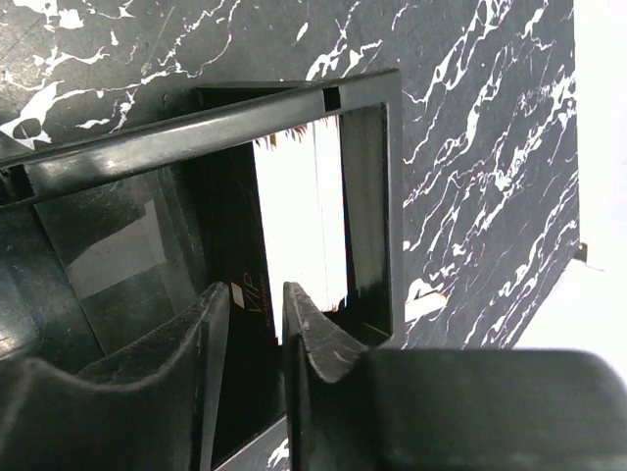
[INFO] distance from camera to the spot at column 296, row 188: 15.4 cm.
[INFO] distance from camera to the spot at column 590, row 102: 46.8 cm.
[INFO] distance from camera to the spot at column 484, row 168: 37.0 cm.
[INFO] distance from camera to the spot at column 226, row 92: 16.9 cm.
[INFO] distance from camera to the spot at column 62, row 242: 15.7 cm.
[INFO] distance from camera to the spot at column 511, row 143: 39.2 cm.
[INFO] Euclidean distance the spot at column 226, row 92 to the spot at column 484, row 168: 26.8 cm.
